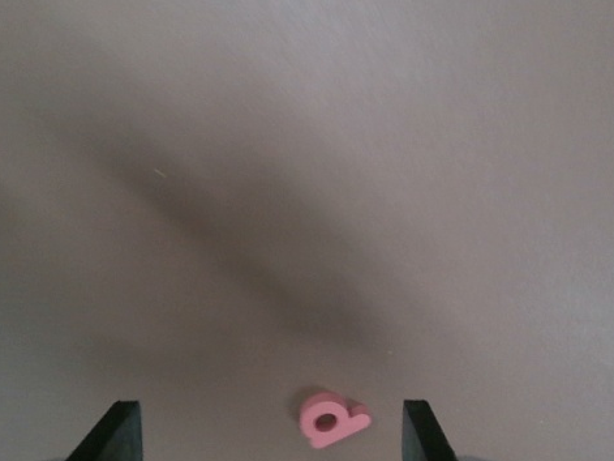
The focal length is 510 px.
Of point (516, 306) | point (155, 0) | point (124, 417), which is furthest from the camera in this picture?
point (516, 306)

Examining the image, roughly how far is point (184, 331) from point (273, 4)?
0.15 m

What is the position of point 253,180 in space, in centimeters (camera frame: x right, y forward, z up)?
(-2.3, 21.8, 2.1)

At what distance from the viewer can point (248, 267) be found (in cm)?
22.9

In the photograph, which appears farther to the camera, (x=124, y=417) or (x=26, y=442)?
(x=26, y=442)

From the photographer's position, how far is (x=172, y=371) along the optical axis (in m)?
0.24

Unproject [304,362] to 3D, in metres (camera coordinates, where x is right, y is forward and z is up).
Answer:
(-0.001, 0.246, -0.064)

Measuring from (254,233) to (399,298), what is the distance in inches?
2.96

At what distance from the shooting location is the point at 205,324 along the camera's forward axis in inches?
9.29

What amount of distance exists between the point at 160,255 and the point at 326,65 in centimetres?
10.9

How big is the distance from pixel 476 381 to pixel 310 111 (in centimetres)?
15.9

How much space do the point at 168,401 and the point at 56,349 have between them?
0.190 feet

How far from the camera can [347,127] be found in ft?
0.70

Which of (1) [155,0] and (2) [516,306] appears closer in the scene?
(1) [155,0]

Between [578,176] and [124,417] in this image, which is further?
[578,176]

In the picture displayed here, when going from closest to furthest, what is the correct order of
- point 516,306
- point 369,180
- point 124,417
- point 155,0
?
point 124,417 < point 155,0 < point 369,180 < point 516,306

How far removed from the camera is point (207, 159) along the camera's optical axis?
0.21 metres

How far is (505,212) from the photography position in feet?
0.76

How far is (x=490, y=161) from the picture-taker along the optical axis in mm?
224

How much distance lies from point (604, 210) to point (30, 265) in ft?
0.86

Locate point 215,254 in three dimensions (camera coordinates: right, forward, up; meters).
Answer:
(-0.041, 0.226, -0.010)

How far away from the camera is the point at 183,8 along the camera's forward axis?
19.6cm

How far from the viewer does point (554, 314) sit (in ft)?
0.82
